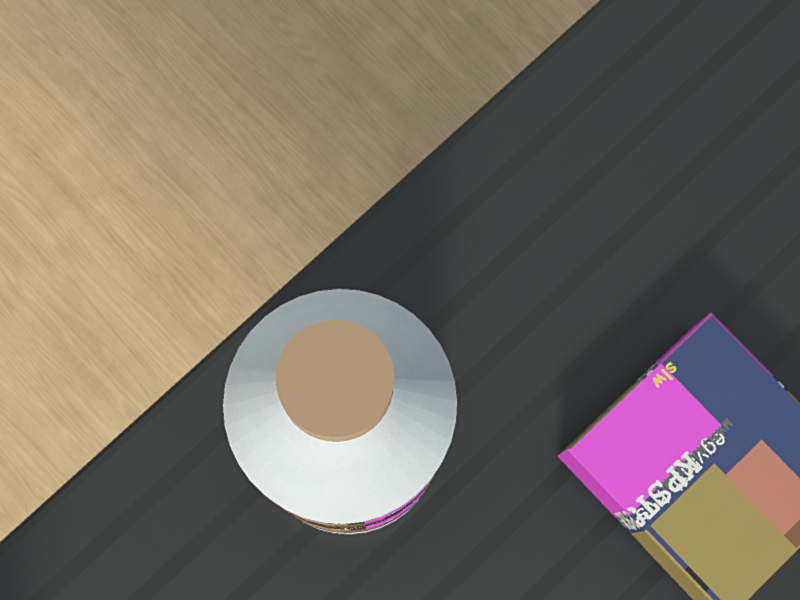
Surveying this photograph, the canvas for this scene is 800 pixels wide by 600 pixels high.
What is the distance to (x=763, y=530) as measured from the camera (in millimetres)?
475

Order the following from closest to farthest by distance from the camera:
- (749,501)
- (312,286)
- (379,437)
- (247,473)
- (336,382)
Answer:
(336,382) < (379,437) < (247,473) < (749,501) < (312,286)

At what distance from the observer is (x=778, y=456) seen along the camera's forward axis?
1.577 feet

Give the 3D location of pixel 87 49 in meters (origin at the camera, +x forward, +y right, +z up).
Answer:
(1.516, -0.353, 0.283)

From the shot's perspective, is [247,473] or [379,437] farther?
[247,473]

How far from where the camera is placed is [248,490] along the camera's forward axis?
50.3 centimetres

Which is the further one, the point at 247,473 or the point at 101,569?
the point at 101,569

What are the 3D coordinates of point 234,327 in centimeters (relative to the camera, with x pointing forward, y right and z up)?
(145.5, -17.9, -3.0)

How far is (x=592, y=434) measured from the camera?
481mm

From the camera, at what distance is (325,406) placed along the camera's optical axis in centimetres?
33.9

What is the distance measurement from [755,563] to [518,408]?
102mm

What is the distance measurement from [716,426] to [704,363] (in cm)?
2.3

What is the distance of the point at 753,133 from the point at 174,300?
100.5cm

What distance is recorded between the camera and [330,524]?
1.343 ft

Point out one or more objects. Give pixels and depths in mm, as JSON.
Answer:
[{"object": "bottle", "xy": [340, 409], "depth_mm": 338}]

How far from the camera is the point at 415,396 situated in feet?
1.22

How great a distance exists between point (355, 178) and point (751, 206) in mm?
985

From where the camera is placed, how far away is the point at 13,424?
1430mm
